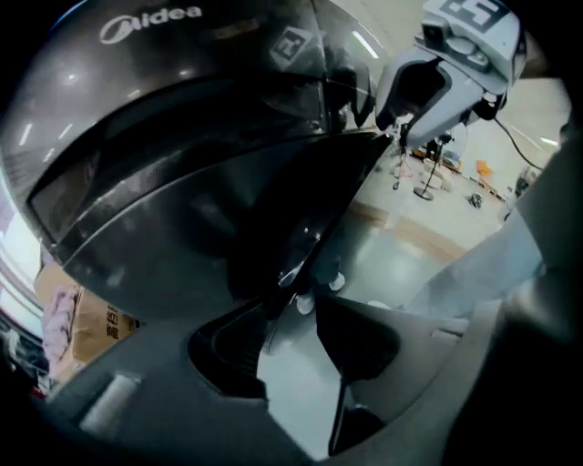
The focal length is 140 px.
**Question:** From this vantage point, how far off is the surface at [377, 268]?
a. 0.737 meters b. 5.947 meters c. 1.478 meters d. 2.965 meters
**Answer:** a

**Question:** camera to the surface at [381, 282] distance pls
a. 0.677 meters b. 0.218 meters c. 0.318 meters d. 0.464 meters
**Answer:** a

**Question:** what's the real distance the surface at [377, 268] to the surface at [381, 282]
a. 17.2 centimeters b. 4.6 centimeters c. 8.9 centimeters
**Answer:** c

